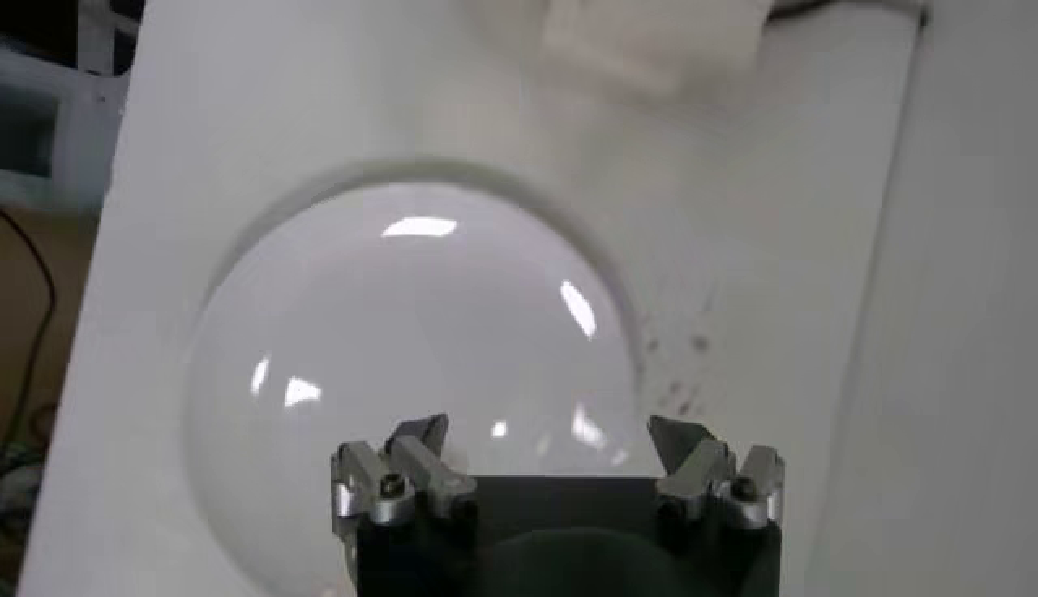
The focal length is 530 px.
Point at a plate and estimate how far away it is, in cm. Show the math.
Pixel: (375, 325)
Opposite edges: (187, 440), (614, 294)
Apparent size = √((614 − 187)² + (440 − 294)²) = 451 px
Physical size ≈ 31.1 cm
Distance = focal length × physical size ÷ apparent size = 530 × 31.1 ÷ 451 = 36.5 cm
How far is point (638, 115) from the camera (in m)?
0.418
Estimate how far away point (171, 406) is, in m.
0.362
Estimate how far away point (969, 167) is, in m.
0.403
